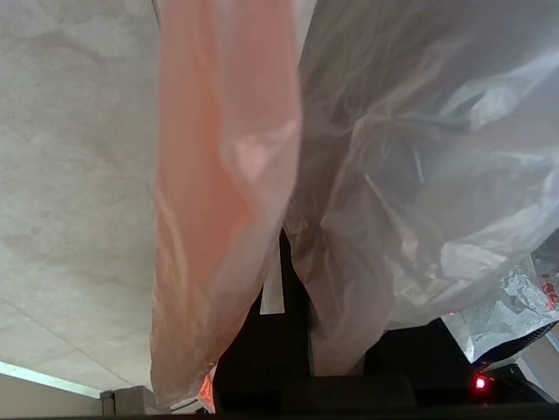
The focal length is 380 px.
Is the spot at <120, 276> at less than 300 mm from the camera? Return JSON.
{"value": false}
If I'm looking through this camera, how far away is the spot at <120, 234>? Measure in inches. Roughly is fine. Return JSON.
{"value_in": 17}
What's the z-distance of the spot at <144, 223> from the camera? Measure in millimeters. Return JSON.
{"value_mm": 442}
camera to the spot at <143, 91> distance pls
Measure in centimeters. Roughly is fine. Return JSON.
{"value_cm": 33}
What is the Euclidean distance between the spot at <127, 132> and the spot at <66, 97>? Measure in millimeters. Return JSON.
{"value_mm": 56}
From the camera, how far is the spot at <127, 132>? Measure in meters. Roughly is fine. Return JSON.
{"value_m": 0.35}
